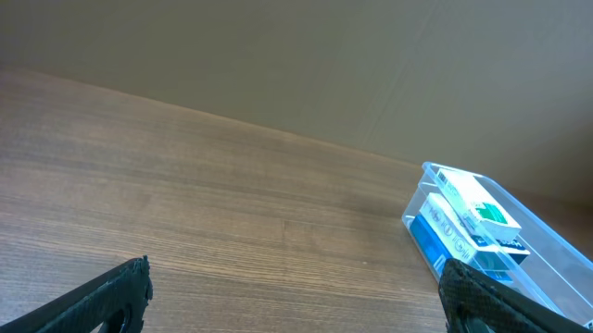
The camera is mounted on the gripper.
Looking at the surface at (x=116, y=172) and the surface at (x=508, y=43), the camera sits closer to the surface at (x=116, y=172).
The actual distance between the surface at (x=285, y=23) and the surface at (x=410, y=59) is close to 243 millimeters.
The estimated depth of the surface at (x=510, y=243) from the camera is 349 millimeters.
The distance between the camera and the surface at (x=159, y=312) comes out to 241 millimeters.
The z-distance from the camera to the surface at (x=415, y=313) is 321 millimeters.
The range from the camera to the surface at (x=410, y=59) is 564 millimeters.
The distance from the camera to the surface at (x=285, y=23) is 516 millimeters.
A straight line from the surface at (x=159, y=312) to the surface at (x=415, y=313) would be 254 millimeters long.
